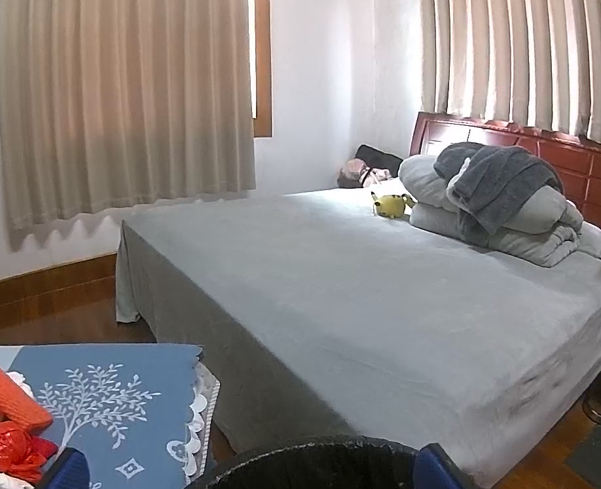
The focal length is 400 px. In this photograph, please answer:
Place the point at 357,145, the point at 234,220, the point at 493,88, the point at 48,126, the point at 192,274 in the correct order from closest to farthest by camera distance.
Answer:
the point at 192,274
the point at 234,220
the point at 48,126
the point at 493,88
the point at 357,145

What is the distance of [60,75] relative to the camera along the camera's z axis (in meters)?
1.786

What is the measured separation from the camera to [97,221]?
2.183 m

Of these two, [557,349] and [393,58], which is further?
[393,58]

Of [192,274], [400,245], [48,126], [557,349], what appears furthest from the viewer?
[48,126]

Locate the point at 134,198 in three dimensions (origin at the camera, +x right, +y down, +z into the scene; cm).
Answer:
(-95.3, -29.7, 221.6)

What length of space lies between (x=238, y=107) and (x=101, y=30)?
1.000 m

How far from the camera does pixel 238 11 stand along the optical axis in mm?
2307

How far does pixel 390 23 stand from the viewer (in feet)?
9.658

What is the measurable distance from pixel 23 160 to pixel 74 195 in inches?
14.95

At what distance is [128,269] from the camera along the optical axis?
1.820m

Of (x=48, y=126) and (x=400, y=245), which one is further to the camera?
(x=48, y=126)

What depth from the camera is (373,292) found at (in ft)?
3.165

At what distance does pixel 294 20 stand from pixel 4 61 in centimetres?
195.3

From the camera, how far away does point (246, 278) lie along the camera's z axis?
40.78 inches

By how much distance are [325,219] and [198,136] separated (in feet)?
3.590

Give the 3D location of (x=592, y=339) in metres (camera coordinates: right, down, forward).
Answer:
(0.970, 0.240, 1.040)

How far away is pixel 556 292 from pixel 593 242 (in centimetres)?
82.0

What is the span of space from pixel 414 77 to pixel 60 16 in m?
2.432

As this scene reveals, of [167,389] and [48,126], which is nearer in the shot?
[167,389]

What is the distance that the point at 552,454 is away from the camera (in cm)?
98.0

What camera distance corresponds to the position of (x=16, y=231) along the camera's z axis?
1.893 metres

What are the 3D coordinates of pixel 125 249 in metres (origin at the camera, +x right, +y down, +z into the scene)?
(-0.848, 0.000, 1.844)
